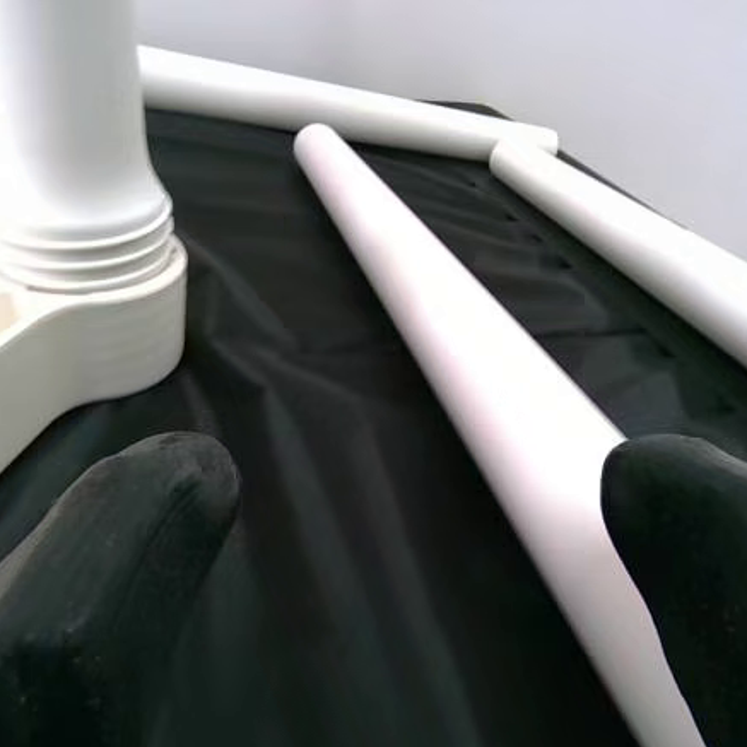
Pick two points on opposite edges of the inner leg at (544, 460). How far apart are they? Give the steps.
Real span ≈ 3.4 cm
Endpoints: (492, 491), (609, 423)
Span in pixels = sqrt((609 - 492)^2 + (491 - 423)^2) = 135 px
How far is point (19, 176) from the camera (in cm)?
18.1
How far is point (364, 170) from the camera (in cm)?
34.9
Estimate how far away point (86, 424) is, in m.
0.207
